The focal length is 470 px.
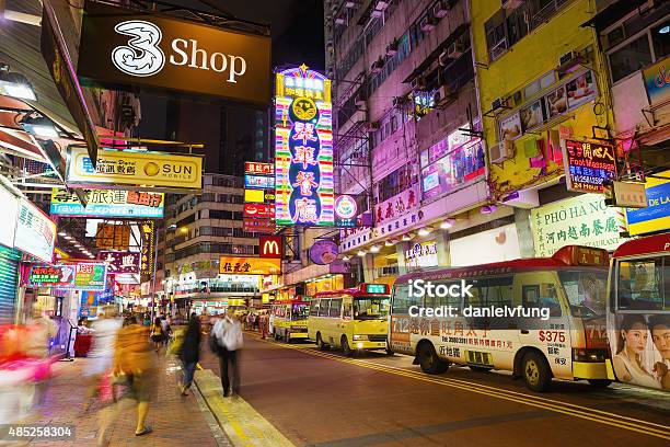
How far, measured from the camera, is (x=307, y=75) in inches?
1049

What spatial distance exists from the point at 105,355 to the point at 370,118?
2501 centimetres

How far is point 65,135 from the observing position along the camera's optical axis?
23.9ft

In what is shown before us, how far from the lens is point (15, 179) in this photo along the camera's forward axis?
11594 mm

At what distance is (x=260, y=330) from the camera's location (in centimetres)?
5012

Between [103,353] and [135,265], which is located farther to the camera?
[135,265]

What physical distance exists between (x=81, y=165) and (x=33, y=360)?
408cm

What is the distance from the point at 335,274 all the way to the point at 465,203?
17.3 meters

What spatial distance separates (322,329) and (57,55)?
20892 millimetres

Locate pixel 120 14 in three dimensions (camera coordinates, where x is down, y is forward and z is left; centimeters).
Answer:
(-274, 620, 282)

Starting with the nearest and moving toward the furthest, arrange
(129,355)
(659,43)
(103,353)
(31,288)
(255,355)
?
(129,355), (103,353), (659,43), (31,288), (255,355)

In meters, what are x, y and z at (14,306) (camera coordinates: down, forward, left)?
(2.76, 15.76, 10.71)

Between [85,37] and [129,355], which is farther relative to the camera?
[129,355]

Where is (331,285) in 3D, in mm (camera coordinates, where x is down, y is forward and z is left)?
(5113, 38938, 317)

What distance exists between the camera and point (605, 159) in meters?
13.5

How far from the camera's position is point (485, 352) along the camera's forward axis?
12.0 metres

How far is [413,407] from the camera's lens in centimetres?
901

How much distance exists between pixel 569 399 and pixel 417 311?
231 inches

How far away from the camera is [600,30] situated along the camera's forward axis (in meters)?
14.7

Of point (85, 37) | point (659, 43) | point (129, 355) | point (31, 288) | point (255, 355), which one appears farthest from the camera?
point (255, 355)

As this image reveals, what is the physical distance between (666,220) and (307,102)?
17.9 m

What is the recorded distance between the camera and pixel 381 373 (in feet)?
47.1

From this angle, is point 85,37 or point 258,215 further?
point 258,215
